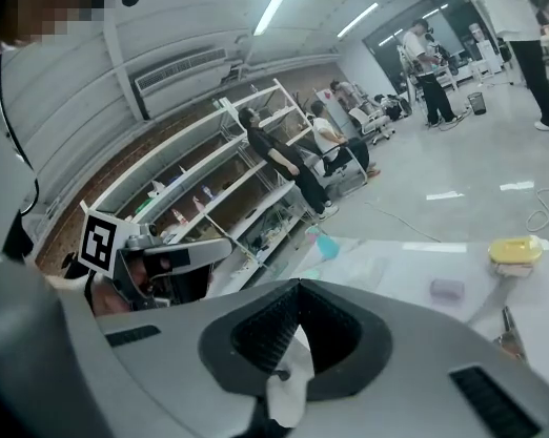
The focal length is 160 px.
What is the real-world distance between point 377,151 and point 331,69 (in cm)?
358.3

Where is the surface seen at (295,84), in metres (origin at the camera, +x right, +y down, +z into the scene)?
(0.364, -3.071, 2.911)

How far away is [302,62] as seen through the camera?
9.031 ft

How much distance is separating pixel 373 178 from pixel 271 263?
1.747m

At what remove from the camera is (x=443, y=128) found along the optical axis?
4.084 ft

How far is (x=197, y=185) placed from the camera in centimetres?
218.1

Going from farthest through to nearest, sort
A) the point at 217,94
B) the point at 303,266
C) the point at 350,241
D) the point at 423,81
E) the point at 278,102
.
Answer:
the point at 278,102 → the point at 217,94 → the point at 423,81 → the point at 303,266 → the point at 350,241

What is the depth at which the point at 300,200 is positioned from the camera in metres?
2.112

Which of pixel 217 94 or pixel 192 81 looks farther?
pixel 217 94

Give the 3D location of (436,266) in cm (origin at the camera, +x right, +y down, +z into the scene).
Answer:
(47.9, 15.9, 32.7)

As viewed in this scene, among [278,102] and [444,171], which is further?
[278,102]

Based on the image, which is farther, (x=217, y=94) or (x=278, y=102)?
(x=278, y=102)

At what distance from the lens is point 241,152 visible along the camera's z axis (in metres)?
2.406

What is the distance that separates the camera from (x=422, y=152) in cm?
133.2

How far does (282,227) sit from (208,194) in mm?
1013

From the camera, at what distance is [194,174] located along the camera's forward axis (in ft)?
5.621

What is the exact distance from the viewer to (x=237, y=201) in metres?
2.435

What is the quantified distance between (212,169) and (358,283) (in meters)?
2.327

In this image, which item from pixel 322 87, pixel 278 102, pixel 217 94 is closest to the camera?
pixel 217 94

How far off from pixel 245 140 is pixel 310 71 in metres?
3.268

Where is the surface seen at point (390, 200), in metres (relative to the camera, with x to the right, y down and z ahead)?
(1.105, -0.168, 1.270)

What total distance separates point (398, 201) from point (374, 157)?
4.767ft

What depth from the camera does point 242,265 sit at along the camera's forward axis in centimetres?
213.3
